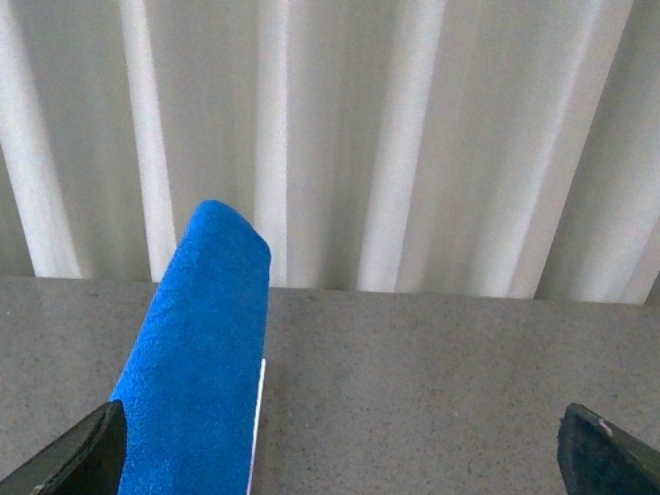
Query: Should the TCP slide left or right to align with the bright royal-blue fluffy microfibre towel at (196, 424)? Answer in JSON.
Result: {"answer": "left"}
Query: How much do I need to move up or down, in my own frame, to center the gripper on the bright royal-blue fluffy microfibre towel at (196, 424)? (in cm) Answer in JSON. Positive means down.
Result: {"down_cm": 12.5}
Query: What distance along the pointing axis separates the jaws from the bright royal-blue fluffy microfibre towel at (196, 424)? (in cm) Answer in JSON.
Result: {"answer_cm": 13.9}
